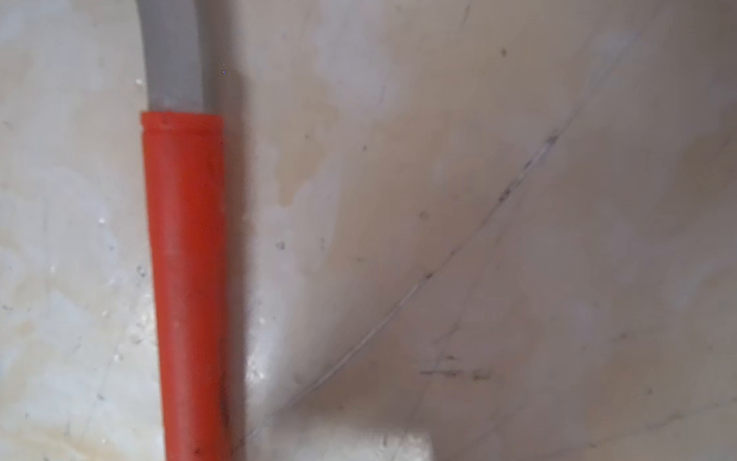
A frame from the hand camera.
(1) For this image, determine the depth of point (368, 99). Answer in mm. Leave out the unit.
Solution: 86
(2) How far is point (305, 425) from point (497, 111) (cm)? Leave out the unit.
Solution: 7.3
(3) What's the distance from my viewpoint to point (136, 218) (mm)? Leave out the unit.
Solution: 89
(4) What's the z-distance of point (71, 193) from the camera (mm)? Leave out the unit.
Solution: 88
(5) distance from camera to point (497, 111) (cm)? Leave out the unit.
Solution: 8.6
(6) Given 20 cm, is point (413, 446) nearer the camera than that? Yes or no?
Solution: Yes
